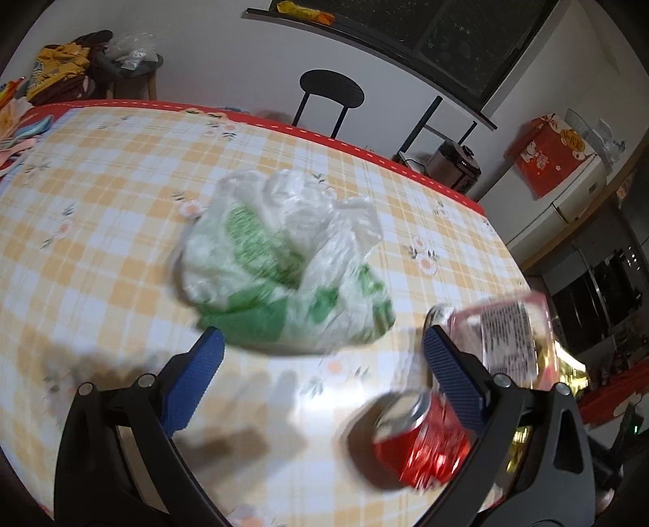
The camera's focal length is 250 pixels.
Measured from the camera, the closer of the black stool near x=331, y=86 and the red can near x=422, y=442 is the red can.
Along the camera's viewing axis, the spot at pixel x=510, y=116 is 112 centimetres out.
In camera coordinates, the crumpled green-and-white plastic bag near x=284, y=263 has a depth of 18 centimetres.
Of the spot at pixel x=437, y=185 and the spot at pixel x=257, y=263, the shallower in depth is the spot at pixel x=257, y=263.
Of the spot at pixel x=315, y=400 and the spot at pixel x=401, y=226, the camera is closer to the spot at pixel x=315, y=400.
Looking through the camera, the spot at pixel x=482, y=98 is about 115 centimetres away.
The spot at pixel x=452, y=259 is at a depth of 37 centimetres.
